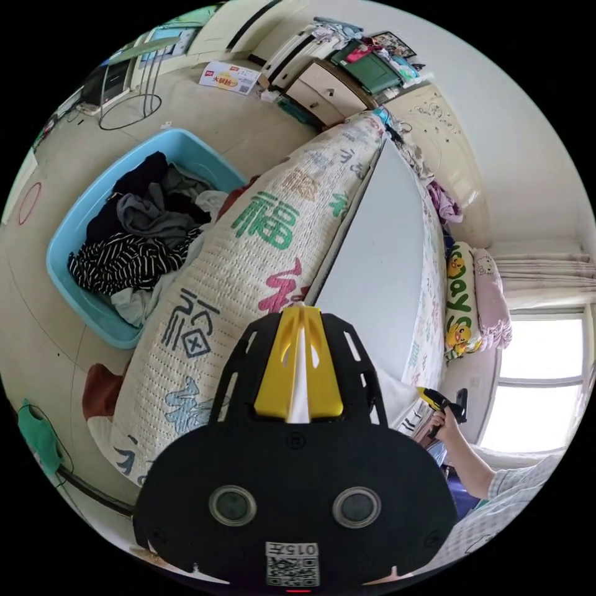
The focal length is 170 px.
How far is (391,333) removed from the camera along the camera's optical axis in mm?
357

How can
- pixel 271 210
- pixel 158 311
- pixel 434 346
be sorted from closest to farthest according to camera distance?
pixel 158 311 → pixel 271 210 → pixel 434 346

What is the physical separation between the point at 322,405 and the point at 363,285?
0.27 metres

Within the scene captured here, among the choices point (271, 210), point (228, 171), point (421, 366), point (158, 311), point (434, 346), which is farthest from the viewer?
point (434, 346)

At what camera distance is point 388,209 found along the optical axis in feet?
1.29

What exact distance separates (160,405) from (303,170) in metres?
0.40

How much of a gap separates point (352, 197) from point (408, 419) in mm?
727

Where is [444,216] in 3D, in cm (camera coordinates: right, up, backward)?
(115.6, 69.1, -99.4)

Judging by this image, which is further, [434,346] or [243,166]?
[434,346]

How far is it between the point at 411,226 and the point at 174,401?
739mm

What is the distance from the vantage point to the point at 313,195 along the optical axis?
0.26m

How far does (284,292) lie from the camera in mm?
217

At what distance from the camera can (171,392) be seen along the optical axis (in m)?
0.13

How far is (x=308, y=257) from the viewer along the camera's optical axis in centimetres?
24.1

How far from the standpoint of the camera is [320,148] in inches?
11.67

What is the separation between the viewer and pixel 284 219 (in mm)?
222

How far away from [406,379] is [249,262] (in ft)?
1.86

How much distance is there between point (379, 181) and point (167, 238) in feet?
1.83

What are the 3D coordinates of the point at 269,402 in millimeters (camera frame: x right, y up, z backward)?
(-12, -39, -63)

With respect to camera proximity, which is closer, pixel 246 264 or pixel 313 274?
pixel 246 264

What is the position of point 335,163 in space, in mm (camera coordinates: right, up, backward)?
(82, 314, -311)

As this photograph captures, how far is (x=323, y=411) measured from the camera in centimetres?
6.0

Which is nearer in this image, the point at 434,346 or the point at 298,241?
the point at 298,241
